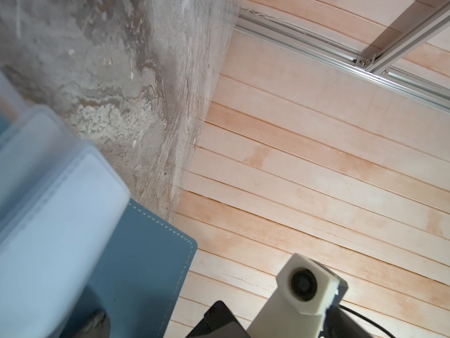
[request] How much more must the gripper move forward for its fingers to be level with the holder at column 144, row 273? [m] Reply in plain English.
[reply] The fingertips would draw even with the holder at column 144, row 273 after a forward move of 0.024 metres.
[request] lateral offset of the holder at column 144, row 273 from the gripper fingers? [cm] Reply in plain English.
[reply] The sideways correction needed to align the end effector with the holder at column 144, row 273 is 3.5 centimetres to the left.
